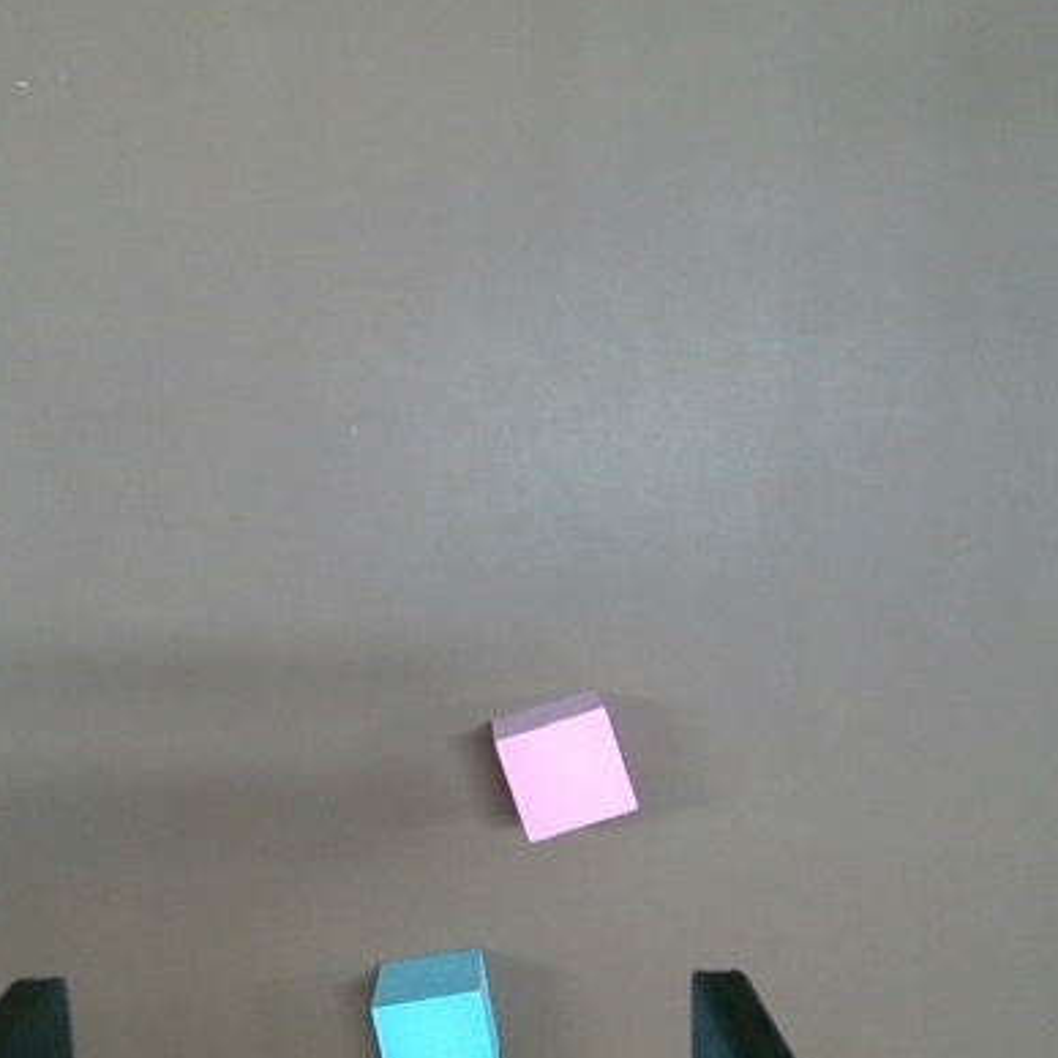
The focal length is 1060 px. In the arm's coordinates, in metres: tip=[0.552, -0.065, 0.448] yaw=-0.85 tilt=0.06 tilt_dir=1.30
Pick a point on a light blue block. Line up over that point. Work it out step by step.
Light blue block: at (440, 1029)
Spot straight below the gripper: (452, 653)
Offset right in the picture: about -0.008 m
Offset up in the picture: about -0.198 m
Picture right, in the arm's axes = (cos(yaw), sin(yaw)) = (cos(-0.85), sin(-0.85)) = (0.660, -0.751)
Picture up, in the arm's axes = (-sin(yaw), cos(yaw)) = (0.751, 0.660)
Move = offset right * picture right + offset up * picture up = -0.008 * (0.660, -0.751) + (-0.198) * (0.751, 0.660) = (-0.154, -0.125) m
Goal = tip + move = (0.552, -0.065) + (-0.154, -0.125) = (0.398, -0.190) m
Length of the move = sqrt((-0.154)^2 + (-0.125)^2) = 0.198 m
Lined up to begin with (within 0.02 m)? 0.198 >= 0.02, so no
